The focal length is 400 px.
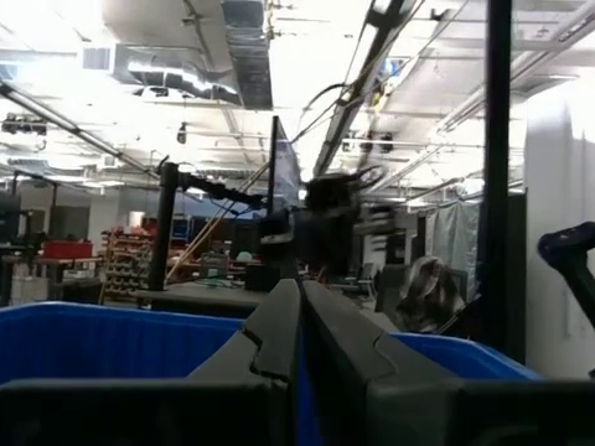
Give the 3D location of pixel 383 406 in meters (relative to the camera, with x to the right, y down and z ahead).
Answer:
(0.011, 0.024, 0.054)

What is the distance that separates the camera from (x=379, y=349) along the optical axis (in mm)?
68

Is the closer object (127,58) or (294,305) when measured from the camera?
(294,305)

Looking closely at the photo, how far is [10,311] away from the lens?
46.3 cm

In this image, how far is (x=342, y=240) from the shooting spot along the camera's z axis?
1.649 feet

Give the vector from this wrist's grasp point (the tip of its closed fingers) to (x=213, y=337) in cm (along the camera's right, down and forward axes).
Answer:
(-10.9, 12.8, 39.8)

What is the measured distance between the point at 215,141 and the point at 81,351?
4824 millimetres

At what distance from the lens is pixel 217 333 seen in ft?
1.669

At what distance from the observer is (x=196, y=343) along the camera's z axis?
0.507 metres

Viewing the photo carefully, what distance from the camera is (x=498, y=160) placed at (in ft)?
2.263

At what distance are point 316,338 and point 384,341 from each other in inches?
0.75

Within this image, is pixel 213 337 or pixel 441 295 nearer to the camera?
pixel 213 337

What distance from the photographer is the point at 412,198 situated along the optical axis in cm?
501.5

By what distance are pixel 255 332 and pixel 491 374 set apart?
420 millimetres

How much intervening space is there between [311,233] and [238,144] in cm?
481.8

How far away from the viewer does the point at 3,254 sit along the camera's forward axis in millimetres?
3613

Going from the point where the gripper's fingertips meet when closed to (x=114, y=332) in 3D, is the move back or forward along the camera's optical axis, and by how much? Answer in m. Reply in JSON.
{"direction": "forward", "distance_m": 0.403}

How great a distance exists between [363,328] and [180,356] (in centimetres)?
48.4

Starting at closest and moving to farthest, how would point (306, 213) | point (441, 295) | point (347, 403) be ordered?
point (347, 403)
point (306, 213)
point (441, 295)

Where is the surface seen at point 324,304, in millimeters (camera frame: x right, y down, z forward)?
(6, 18, 89)

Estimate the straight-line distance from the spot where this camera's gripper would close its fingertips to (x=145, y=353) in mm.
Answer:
469

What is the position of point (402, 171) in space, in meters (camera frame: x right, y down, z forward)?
(1.246, -0.618, 4.956)

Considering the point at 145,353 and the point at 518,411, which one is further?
the point at 145,353

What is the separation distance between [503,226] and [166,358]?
59.1 centimetres

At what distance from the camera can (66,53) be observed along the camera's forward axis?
12.387 feet

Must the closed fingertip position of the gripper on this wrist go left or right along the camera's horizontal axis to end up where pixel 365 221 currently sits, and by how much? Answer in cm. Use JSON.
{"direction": "right", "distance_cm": 8.1}

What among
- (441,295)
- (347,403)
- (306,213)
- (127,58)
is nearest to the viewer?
(347,403)
